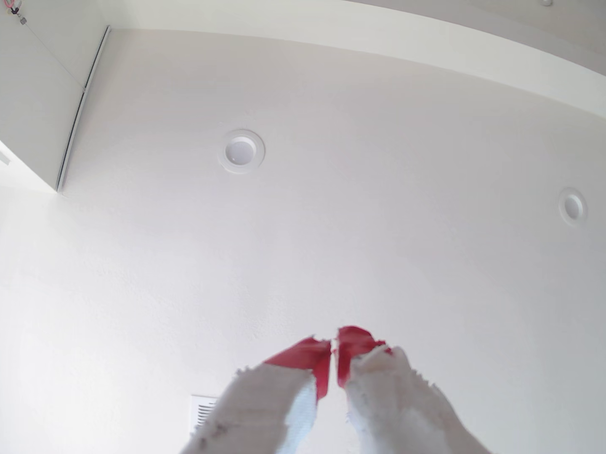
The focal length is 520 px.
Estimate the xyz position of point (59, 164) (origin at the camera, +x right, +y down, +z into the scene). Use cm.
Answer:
(-47.2, -12.5, 90.6)

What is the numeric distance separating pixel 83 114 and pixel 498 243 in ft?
2.85

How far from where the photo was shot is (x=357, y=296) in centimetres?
90.5

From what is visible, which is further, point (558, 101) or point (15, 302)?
point (558, 101)

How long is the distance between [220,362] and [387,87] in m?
0.62

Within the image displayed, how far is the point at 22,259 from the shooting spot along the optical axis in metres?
0.88

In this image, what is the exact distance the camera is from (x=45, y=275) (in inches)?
34.43

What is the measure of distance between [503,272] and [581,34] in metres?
0.67

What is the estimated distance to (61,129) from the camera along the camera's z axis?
0.89 meters

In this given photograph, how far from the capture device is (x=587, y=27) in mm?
1046

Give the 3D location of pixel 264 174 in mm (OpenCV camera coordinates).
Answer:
(-70, -97, 949)

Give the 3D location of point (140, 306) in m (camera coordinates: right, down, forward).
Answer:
(-0.286, 0.140, 0.876)

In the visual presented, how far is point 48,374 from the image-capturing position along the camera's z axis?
82.9 centimetres

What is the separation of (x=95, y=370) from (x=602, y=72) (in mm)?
1225

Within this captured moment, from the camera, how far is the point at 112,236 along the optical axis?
0.90 metres

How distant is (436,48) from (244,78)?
1.310ft

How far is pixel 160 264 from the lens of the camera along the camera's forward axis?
2.942ft

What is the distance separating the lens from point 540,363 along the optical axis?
892 millimetres

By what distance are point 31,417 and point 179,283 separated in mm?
410
